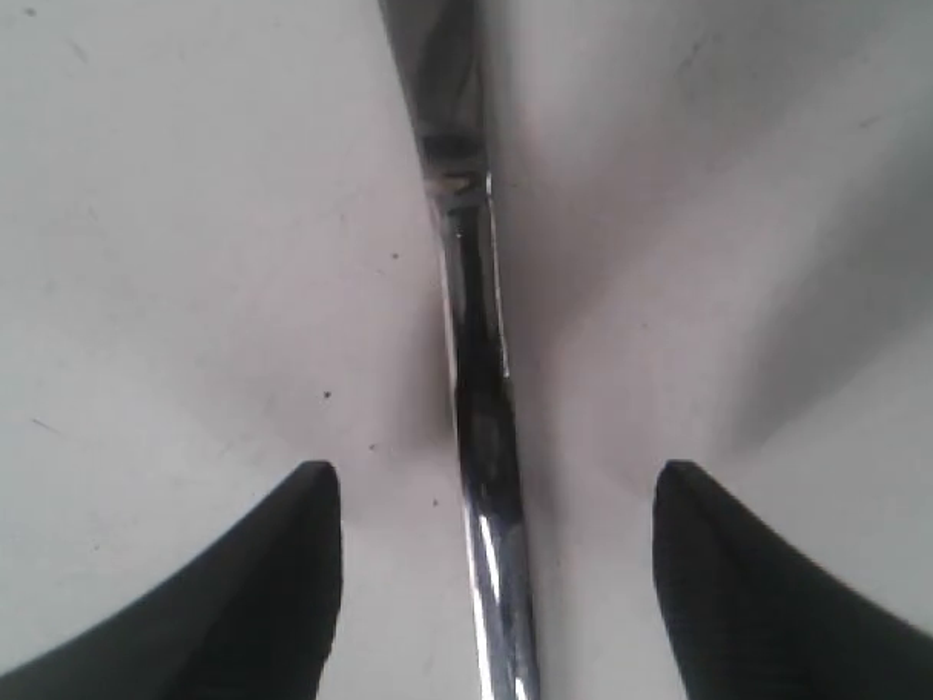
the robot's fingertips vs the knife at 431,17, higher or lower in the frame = lower
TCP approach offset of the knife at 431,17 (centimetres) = 2.9
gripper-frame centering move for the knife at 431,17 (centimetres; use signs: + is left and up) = (+1.1, +7.4)
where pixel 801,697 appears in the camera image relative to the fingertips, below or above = below
